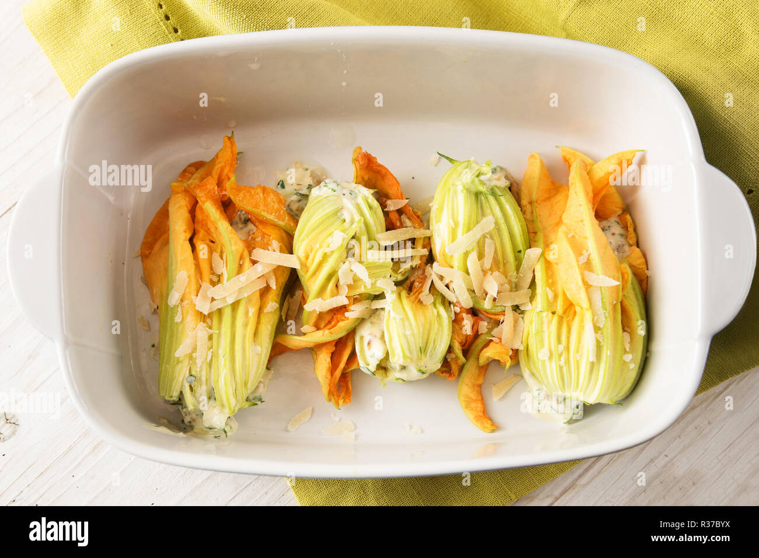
### Give me the range from the camera to the dish handle at (38, 254). [centimetres]
31.8 centimeters from the camera.

### Could you estimate how far the shaved parmesan cheese at (240, 280) is from the camera in centimetres?
The shaved parmesan cheese at (240, 280) sits about 33.8 centimeters away.

### What distance separates the point at (684, 161) from the camera in centimetres?
Approximately 32.6 centimeters.

### is the point at (7, 403) closer than 60 centimeters to the camera
Return a boolean.
true

